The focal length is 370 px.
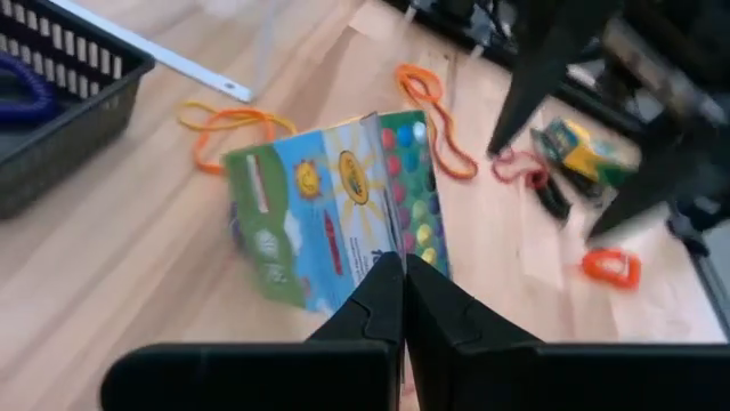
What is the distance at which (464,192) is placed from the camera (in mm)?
333

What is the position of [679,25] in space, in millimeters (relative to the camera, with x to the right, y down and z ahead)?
(133, -78, 156)

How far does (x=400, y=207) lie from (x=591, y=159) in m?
0.382

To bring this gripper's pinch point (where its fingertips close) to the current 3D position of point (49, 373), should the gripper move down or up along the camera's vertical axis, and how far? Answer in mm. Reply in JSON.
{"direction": "down", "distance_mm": 49}

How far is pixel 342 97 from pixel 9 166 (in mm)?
246

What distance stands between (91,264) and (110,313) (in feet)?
0.092

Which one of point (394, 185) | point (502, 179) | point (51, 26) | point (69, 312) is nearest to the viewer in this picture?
point (394, 185)

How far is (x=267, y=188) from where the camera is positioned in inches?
6.38

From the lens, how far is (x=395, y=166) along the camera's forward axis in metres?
0.113

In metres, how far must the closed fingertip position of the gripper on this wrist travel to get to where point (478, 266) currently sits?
0.193

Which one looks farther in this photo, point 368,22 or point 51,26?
point 368,22

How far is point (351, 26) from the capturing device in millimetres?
432

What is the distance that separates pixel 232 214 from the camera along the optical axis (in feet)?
0.750

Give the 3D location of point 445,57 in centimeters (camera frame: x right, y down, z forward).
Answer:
(10.2, -19.9, 48.4)

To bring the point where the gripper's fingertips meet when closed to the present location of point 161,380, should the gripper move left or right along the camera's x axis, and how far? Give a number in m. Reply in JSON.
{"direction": "left", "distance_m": 0.030}

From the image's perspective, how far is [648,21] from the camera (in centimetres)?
16.0

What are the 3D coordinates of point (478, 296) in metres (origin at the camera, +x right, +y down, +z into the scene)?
(0.080, 0.064, 0.269)

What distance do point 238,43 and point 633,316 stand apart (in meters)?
0.429

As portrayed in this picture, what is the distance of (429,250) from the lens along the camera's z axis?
4.67 inches

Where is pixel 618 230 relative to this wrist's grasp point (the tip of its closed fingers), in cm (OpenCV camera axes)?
(10.1, -1.0, 5.3)

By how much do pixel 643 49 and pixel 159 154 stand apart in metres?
0.270

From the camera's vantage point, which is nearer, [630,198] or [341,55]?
[630,198]

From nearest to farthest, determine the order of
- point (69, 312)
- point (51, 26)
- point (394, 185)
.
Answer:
point (394, 185), point (69, 312), point (51, 26)

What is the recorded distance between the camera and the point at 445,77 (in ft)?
1.480

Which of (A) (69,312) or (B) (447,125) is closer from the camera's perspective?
(A) (69,312)

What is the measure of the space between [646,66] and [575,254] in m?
0.217

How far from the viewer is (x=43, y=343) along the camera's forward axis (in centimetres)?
15.7
